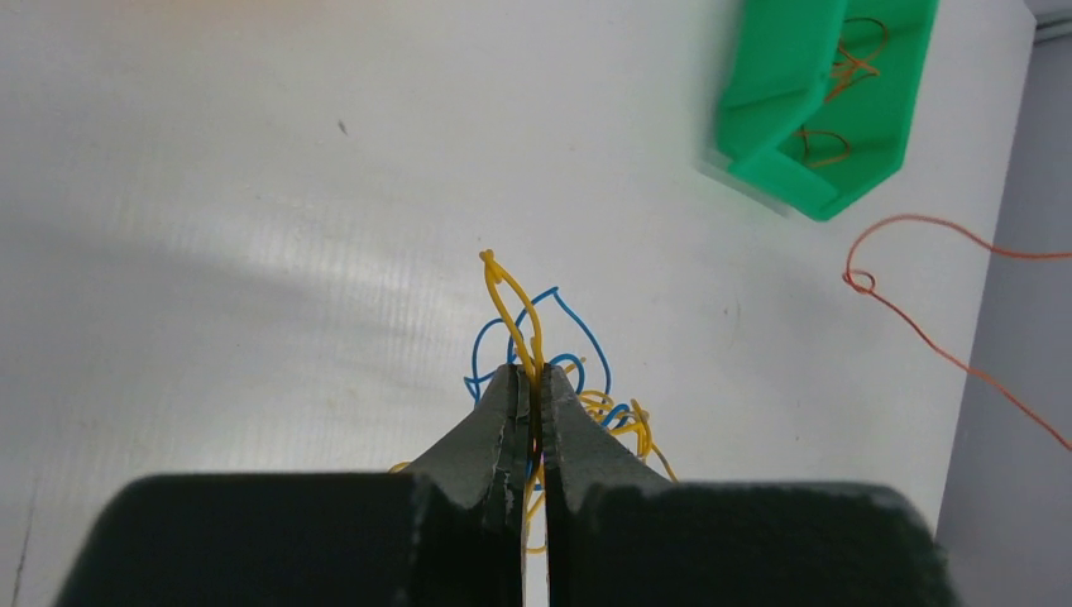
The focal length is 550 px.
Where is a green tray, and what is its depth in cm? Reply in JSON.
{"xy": [779, 87], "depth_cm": 34.6}
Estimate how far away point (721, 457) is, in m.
0.44
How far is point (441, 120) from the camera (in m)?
0.28
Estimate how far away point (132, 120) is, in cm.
21.2
